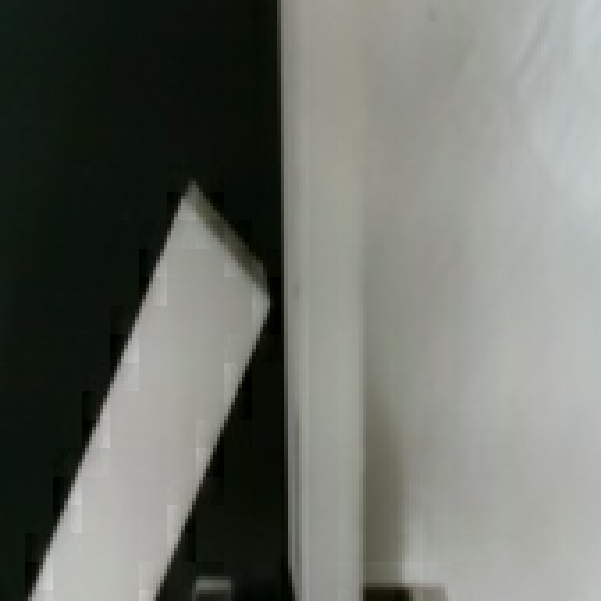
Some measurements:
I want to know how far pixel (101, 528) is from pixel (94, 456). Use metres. about 0.009 m
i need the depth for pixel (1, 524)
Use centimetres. about 13.5 cm
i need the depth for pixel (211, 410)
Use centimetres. about 11.6 cm
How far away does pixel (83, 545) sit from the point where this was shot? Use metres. about 0.118 m
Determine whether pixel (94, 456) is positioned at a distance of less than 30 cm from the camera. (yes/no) yes
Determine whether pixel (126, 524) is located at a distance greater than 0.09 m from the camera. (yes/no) yes
